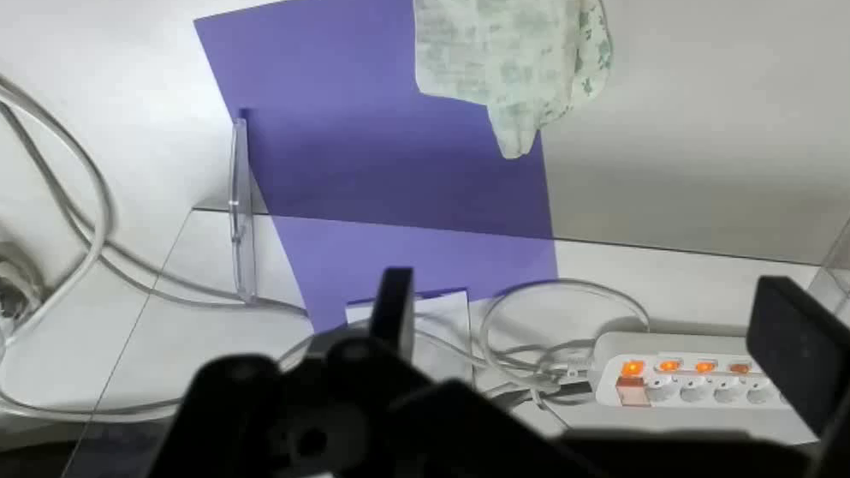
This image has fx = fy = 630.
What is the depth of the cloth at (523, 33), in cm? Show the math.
Actual span ≈ 15.8 cm
Edges: (416, 37), (607, 30)
Span in the image = √((607 - 416)² + (37 - 30)²) = 191 px
Distance from the camera = focal length · actual span / span in the image = 630 · 15.8 / 191 = 52.1 cm
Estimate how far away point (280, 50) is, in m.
0.50
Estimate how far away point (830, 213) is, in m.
0.65
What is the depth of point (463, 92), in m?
0.50
